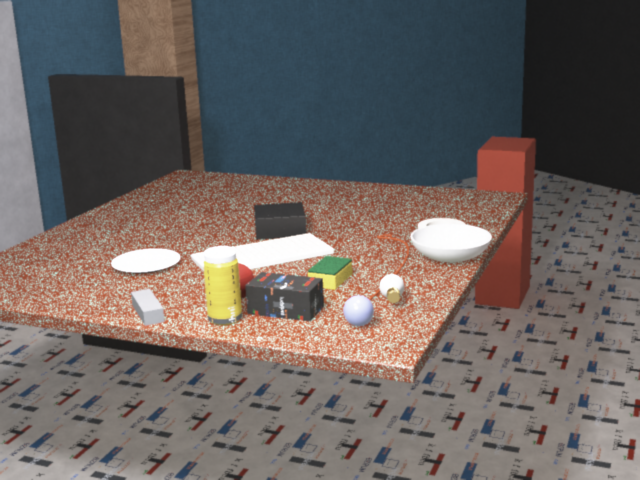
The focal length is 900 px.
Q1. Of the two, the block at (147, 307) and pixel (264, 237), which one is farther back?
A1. Pixel (264, 237).

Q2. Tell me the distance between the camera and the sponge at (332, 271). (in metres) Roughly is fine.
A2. 1.9 meters.

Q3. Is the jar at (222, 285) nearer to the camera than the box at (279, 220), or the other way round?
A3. The jar.

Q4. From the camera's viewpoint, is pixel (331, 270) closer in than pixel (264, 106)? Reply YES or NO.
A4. YES.

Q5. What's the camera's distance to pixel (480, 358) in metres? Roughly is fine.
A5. 3.2 meters.

